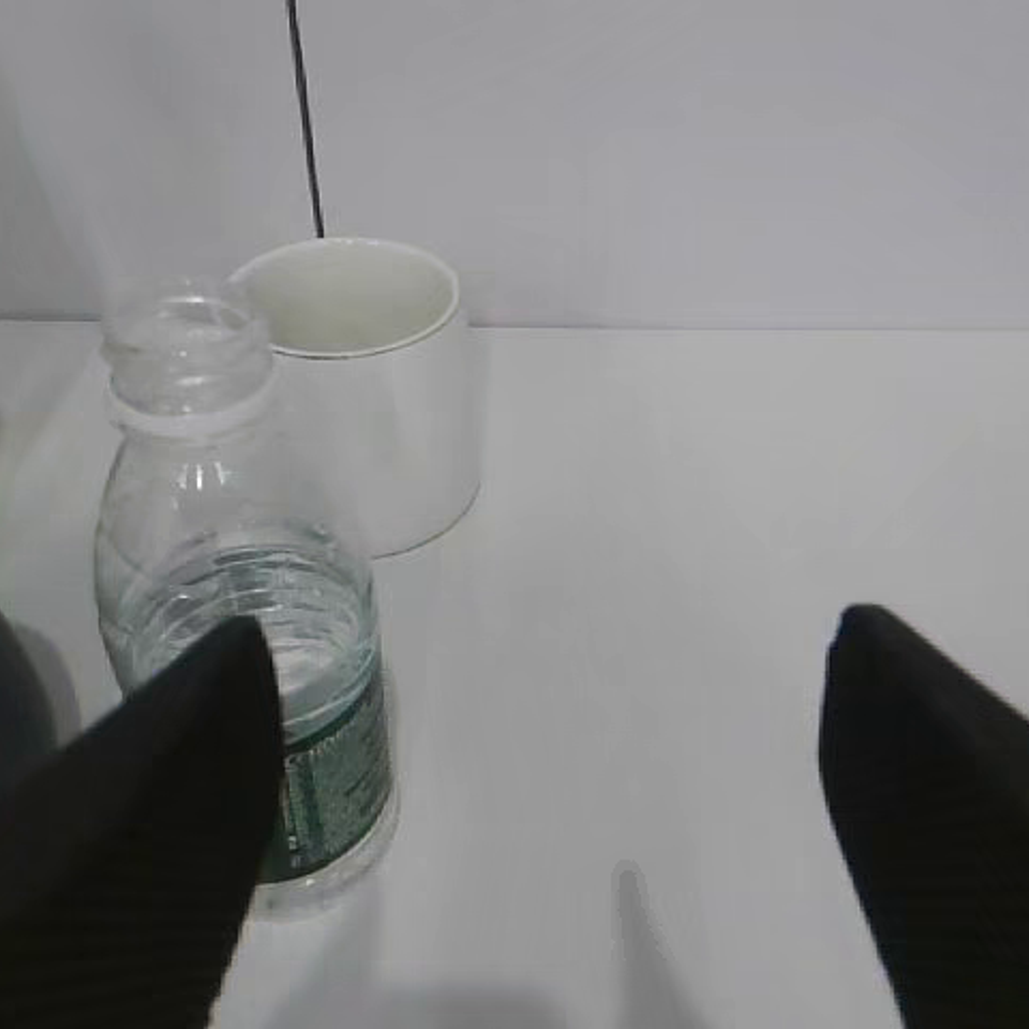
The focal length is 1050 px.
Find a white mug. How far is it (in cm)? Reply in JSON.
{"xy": [380, 363], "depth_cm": 33.0}
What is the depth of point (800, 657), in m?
0.34
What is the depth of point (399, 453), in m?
0.35
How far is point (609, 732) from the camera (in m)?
0.32
